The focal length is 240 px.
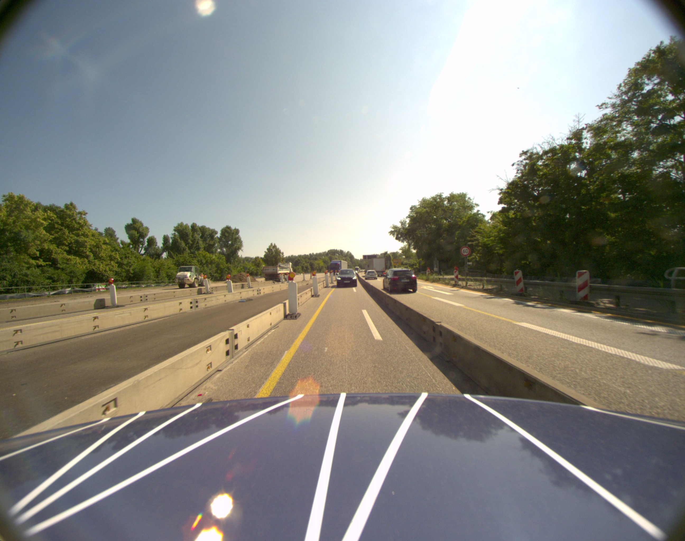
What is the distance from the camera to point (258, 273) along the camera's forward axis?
7424 cm

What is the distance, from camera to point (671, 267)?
9908 millimetres

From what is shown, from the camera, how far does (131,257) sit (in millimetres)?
37001

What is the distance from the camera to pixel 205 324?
814 centimetres

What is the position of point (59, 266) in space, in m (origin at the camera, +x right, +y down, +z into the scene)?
(-28.50, -0.69, 24.06)

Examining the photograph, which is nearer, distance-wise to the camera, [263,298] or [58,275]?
[263,298]

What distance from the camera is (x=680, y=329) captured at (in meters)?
5.62

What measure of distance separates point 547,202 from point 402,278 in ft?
36.2

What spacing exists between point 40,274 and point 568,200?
4056cm

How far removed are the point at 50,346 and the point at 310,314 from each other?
6.93 meters

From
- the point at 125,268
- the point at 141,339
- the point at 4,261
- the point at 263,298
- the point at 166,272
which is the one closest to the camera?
the point at 141,339

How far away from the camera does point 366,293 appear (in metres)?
16.8

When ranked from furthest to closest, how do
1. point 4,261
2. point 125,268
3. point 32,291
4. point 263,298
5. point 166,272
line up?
point 166,272 → point 125,268 → point 32,291 → point 4,261 → point 263,298

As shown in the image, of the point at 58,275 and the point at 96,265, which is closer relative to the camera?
the point at 58,275

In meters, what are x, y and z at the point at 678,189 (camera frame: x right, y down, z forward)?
(12.34, -3.07, 8.86)

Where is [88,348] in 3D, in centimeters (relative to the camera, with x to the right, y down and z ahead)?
(-634, 185, 596)

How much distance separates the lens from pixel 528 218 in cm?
1754

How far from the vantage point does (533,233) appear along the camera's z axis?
644 inches

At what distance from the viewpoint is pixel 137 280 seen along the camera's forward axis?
3543 cm

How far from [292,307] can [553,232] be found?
54.3 feet

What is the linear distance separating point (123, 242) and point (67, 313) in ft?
127

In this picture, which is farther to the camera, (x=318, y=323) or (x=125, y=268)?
(x=125, y=268)

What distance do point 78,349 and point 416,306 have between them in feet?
35.5
